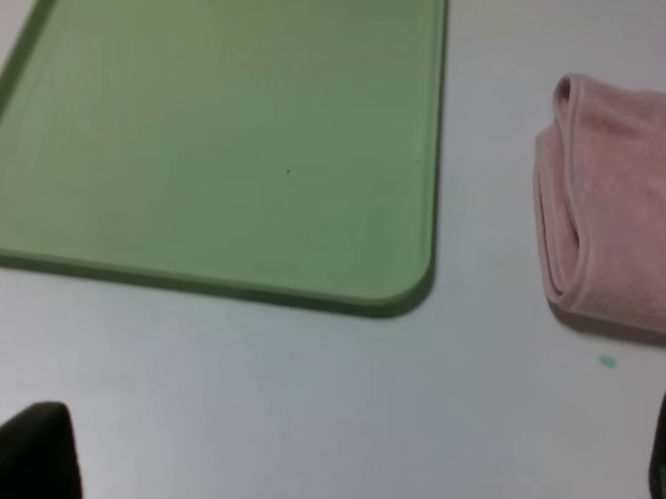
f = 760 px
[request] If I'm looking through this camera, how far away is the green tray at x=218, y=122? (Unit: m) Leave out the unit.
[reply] 0.454
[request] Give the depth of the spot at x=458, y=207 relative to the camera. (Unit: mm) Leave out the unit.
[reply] 435
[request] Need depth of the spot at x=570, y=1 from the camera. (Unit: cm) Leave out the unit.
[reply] 54.2
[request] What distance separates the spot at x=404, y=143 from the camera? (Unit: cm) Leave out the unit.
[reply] 45.4
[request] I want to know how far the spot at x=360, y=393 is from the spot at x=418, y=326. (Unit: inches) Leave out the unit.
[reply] 1.9
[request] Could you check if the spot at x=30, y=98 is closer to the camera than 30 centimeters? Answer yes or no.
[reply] No.
